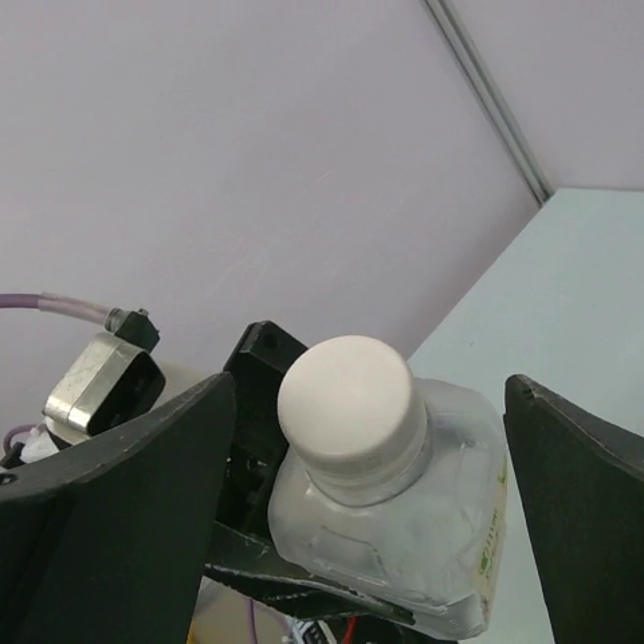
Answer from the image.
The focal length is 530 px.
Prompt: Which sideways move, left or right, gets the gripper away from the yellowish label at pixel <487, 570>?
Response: Left.

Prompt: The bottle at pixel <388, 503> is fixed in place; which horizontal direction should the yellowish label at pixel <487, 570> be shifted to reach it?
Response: Left.

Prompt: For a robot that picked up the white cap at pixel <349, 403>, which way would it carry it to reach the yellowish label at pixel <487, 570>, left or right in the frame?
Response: Right.

